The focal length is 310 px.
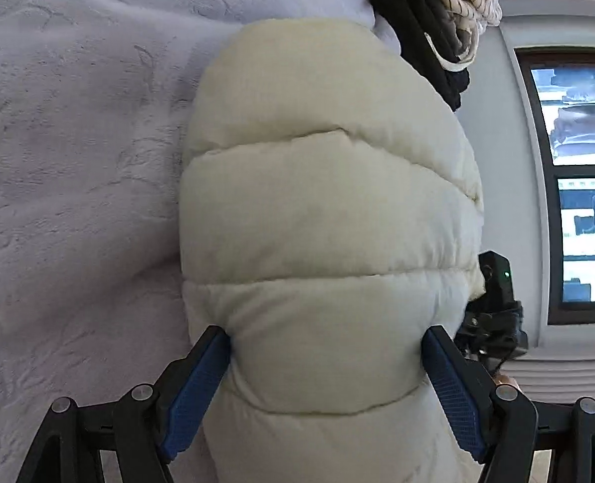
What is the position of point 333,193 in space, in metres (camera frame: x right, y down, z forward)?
(0.011, -0.014, 0.091)

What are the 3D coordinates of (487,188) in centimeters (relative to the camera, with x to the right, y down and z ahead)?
(82.2, -23.8, 114.3)

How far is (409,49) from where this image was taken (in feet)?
1.280

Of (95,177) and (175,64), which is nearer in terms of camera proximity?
(95,177)

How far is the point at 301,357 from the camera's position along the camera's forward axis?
3.66 inches

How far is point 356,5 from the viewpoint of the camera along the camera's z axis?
0.299m

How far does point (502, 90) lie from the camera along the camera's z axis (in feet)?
3.527

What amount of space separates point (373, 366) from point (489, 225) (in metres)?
1.332

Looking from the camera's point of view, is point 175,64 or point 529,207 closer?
point 175,64

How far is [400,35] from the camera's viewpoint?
0.371 meters

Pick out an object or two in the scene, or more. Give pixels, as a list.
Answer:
- lavender fleece blanket (48,155)

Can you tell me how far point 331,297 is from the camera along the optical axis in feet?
0.300

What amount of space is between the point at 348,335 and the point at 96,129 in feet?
0.372

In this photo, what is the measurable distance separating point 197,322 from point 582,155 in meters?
1.779

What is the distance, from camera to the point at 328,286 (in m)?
0.091

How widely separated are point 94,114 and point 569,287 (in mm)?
1633

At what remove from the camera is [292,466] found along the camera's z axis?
9.0 cm

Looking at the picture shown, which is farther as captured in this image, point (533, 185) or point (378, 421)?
point (533, 185)
